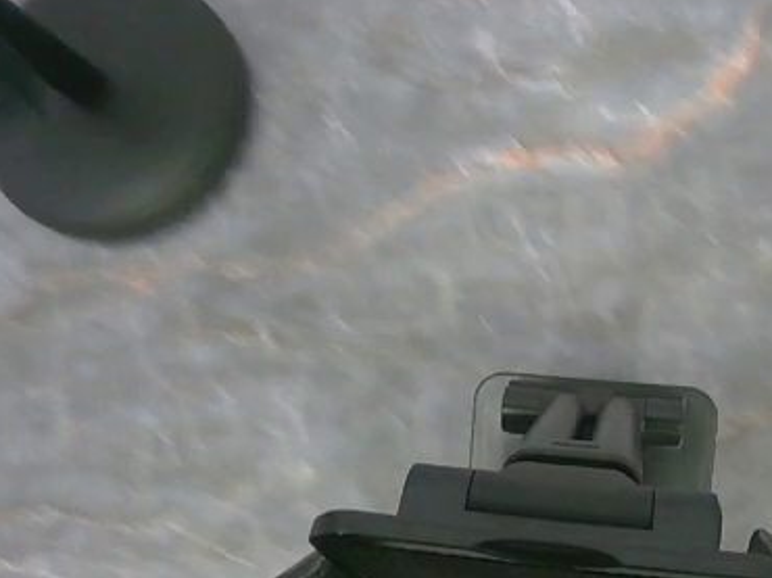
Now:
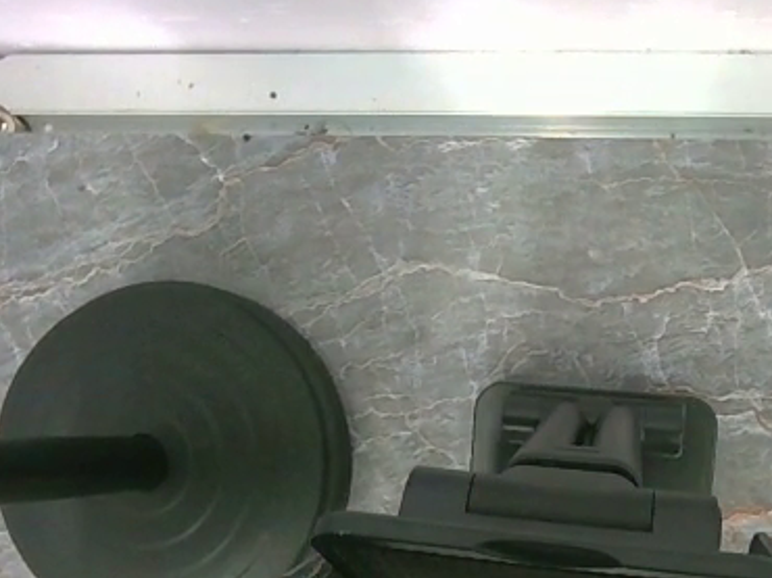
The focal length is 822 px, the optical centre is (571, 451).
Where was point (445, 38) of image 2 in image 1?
out of view
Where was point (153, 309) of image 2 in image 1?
out of view
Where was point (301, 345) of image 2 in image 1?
[220, 21]
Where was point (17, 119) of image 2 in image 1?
out of view
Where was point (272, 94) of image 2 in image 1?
out of view
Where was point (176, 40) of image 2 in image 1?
out of view
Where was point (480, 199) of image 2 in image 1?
out of view
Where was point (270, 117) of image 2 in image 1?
out of view
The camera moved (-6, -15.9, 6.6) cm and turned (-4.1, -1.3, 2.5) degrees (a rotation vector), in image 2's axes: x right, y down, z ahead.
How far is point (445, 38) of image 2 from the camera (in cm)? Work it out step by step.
In image 1: out of view, so can't triangulate
Estimated depth ~ 26.4 cm
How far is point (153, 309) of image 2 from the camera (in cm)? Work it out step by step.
In image 1: out of view, so can't triangulate
Estimated depth ~ 24.9 cm
